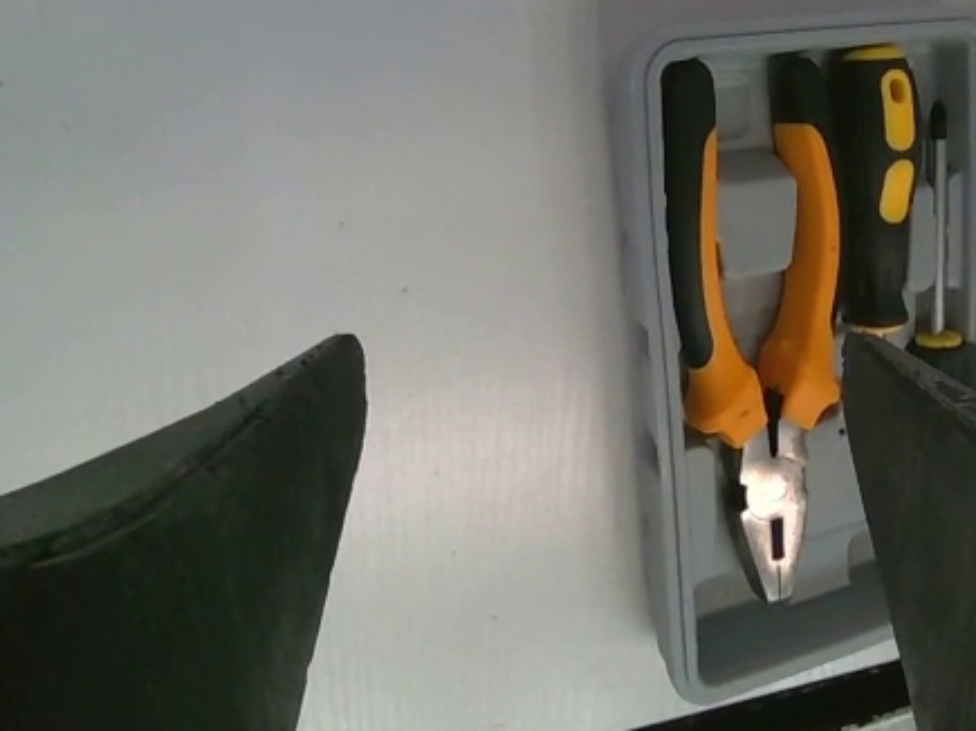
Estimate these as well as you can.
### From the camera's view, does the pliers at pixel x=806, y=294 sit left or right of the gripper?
right

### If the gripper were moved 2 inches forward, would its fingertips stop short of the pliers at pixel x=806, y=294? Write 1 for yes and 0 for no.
1

